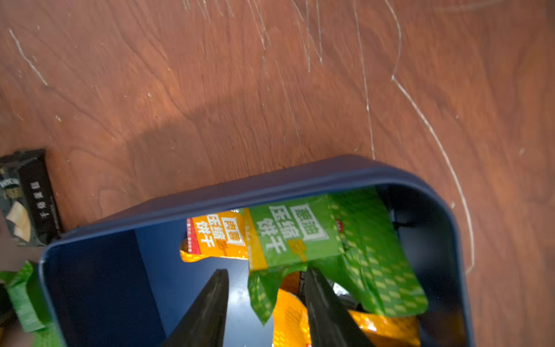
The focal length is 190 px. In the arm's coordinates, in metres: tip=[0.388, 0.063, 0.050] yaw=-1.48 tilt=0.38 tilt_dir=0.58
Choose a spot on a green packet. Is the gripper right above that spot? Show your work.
Green packet: at (371, 270)
Spot straight below the gripper: (271, 282)
Offset right in the picture ~ 0.043 m
Offset up in the picture ~ 0.013 m
Picture right, in the arm's axes = (cos(yaw), sin(yaw)) = (cos(-1.48), sin(-1.48)) = (0.091, -0.996)
Picture up, in the arm's axes = (-sin(yaw), cos(yaw)) = (0.996, 0.091)
Move = offset right * picture right + offset up * picture up = 0.043 * (0.091, -0.996) + 0.013 * (0.996, 0.091) = (0.017, -0.042) m
Target = tip + move = (0.388, 0.063) + (0.017, -0.042) = (0.405, 0.021) m
Distance to move = sqrt(0.017**2 + (-0.042)**2) = 0.045 m
Lined up (within 0.02 m)? 0.045 >= 0.02, so no
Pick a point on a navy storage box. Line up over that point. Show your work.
Navy storage box: at (120, 286)
Spot straight below the gripper: (271, 282)
Offset right in the picture ~ -0.109 m
Offset up in the picture ~ -0.030 m
Picture right, in the arm's axes = (cos(yaw), sin(yaw)) = (cos(-1.48), sin(-1.48)) = (0.091, -0.996)
Picture up, in the arm's axes = (-sin(yaw), cos(yaw)) = (0.996, 0.091)
Move = offset right * picture right + offset up * picture up = -0.109 * (0.091, -0.996) + (-0.030) * (0.996, 0.091) = (-0.040, 0.106) m
Target = tip + move = (0.388, 0.063) + (-0.040, 0.106) = (0.348, 0.169) m
Distance to move = sqrt((-0.040)**2 + 0.106**2) = 0.113 m
Lined up already (within 0.02 m)? 0.113 >= 0.02, so no
